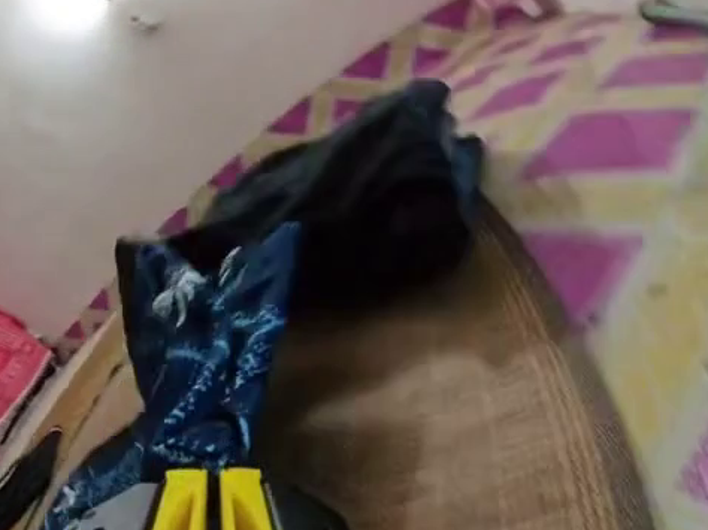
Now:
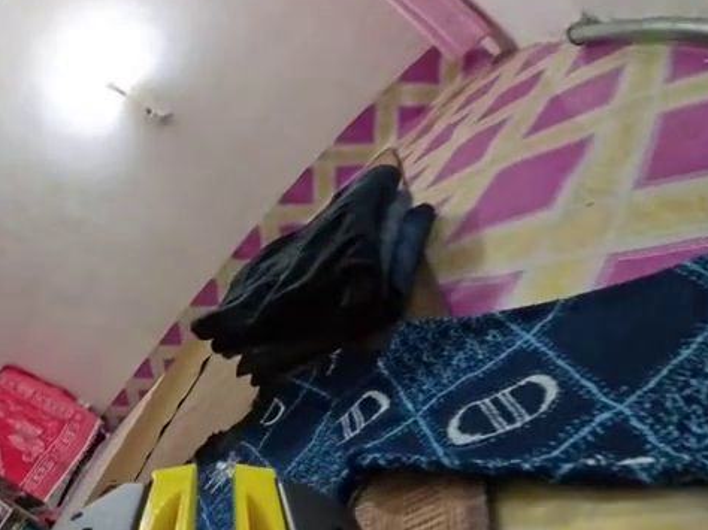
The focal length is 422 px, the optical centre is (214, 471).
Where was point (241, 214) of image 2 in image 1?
[226, 138]
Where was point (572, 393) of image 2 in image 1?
moved
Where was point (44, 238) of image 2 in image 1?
[1, 152]
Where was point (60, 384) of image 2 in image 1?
[9, 311]
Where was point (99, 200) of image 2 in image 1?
[66, 113]
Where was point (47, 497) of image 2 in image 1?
out of view
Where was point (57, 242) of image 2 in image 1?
[16, 157]
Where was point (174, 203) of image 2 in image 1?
[149, 122]
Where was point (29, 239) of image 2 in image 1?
out of view
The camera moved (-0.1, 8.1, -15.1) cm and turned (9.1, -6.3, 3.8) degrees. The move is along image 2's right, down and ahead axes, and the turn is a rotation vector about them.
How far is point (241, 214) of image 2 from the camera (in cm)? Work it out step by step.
In image 1: (226, 138)
Lens distortion: too large to triangulate
Depth by eye ≈ 192.4 cm
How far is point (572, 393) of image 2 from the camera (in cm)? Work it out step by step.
In image 1: it moved, so can't triangulate
Depth by eye ≈ 21.5 cm
